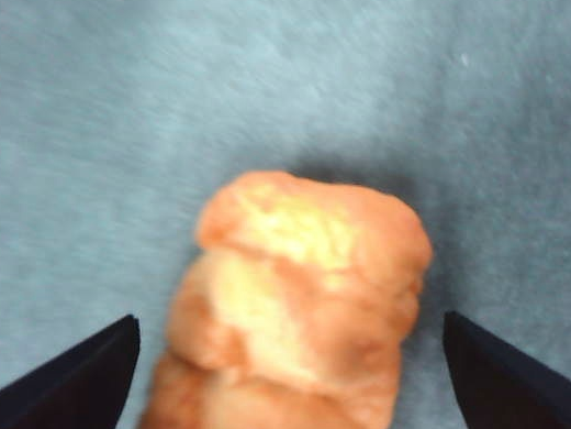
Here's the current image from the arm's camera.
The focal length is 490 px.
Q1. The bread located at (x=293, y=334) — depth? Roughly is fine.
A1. Estimated at 10 cm.

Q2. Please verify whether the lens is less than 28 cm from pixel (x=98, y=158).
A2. Yes.

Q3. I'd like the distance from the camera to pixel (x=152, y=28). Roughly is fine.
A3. Around 16 cm.

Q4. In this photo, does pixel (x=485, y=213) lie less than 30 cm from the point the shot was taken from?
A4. Yes.

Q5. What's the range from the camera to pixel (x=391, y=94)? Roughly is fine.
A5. The depth is 15 cm.

